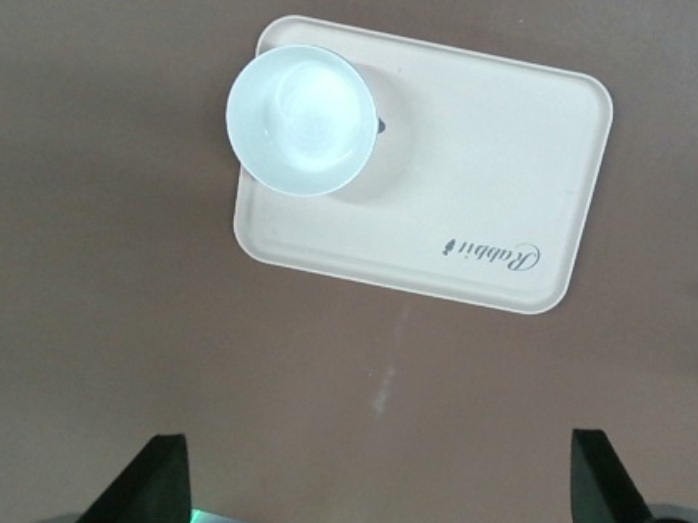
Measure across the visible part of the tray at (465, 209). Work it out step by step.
Actual size ≈ 22.1 cm
Opposite edges: (392, 288), (442, 46)
Size in pixels = sqrt((442 - 392)^2 + (288 - 46)^2) = 247 px
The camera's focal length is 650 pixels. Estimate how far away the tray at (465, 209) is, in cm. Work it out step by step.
Distance = focal length * actual size / size in pixels = 650 * 22.1 / 247 = 58.2 cm
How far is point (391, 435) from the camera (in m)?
0.635
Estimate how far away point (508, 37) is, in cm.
54.3
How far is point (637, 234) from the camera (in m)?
0.581
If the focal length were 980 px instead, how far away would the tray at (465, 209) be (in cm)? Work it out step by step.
Distance = focal length * actual size / size in pixels = 980 * 22.1 / 247 = 87.7 cm
